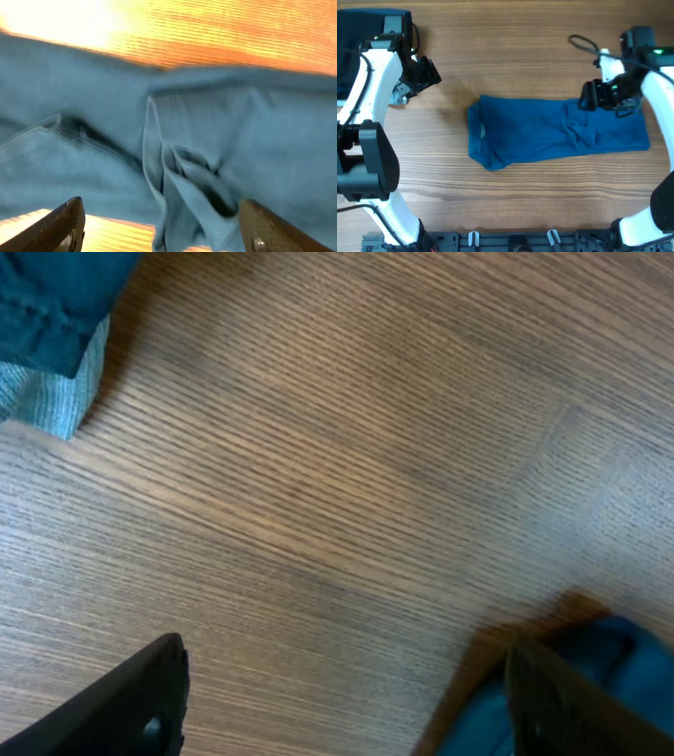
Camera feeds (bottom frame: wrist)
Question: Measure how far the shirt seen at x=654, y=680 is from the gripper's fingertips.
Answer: 19.4 centimeters in a straight line.

